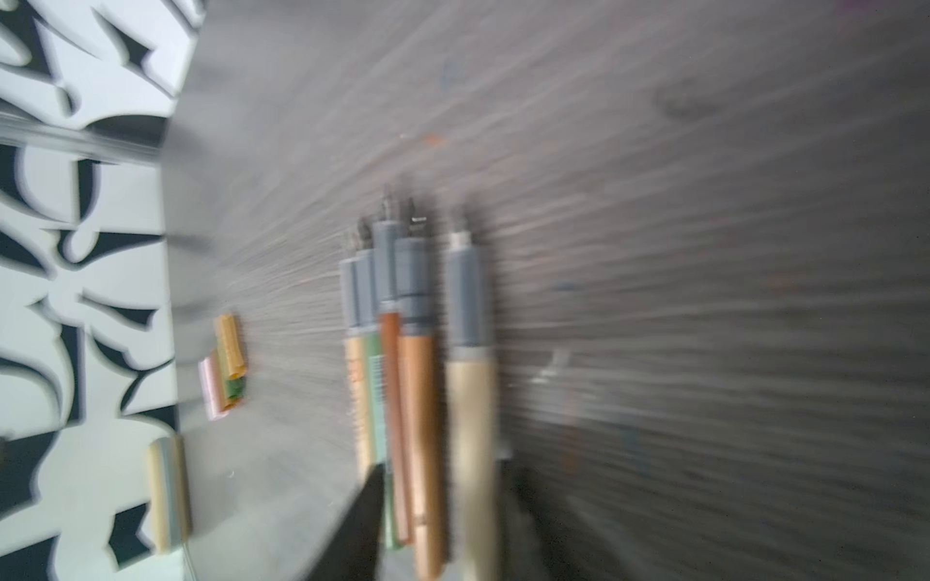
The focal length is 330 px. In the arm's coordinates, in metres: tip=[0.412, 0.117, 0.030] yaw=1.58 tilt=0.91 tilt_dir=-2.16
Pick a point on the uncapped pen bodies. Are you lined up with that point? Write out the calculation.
Uncapped pen bodies: pixel (408, 378)
Spot straight below the gripper: (448, 475)
Offset right in the picture: about -0.017 m
Offset up in the picture: about 0.024 m
Picture right, in the arm's axes = (cos(yaw), sin(yaw)) = (cos(1.58), sin(1.58)) = (-0.009, 1.000)
Picture up, in the arm's axes = (-sin(yaw), cos(yaw)) = (-1.000, -0.009)
Move = offset right * picture right + offset up * picture up = -0.017 * (-0.009, 1.000) + 0.024 * (-1.000, -0.009) = (-0.024, -0.017) m
Goal = tip + move = (0.412, 0.117) + (-0.024, -0.017) = (0.388, 0.100) m
Distance to move = sqrt((-0.024)^2 + (-0.017)^2) = 0.029 m
Lined up (within 0.02 m)? 0.029 >= 0.02, so no
